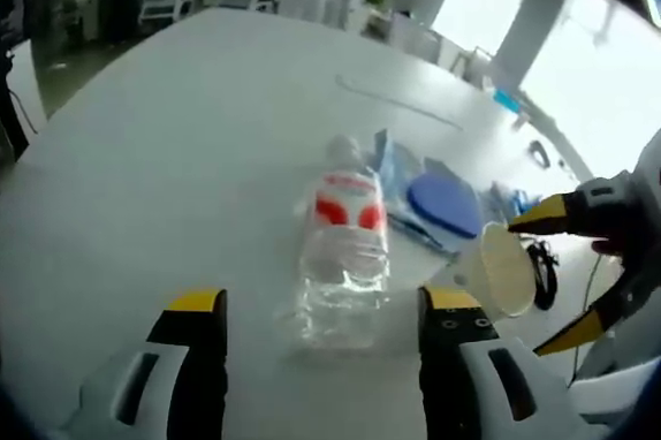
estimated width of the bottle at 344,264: 0.049 m
